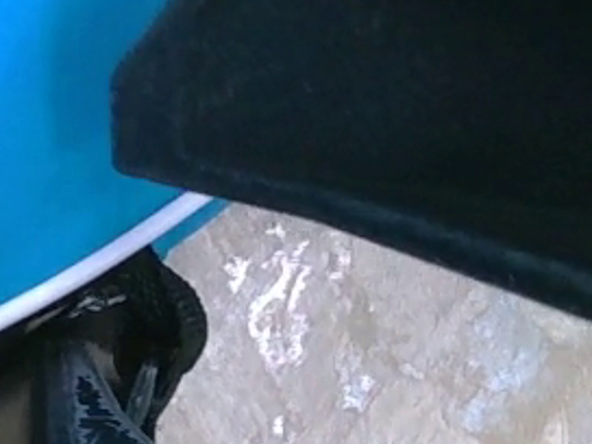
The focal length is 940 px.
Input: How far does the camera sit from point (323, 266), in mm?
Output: 169 millimeters
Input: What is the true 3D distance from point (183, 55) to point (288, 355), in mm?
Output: 84 millimeters
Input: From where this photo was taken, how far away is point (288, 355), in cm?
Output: 16.7 centimeters
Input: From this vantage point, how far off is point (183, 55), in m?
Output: 0.094 meters
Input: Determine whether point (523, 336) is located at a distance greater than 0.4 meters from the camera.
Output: no
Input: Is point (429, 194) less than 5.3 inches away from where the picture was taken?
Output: yes
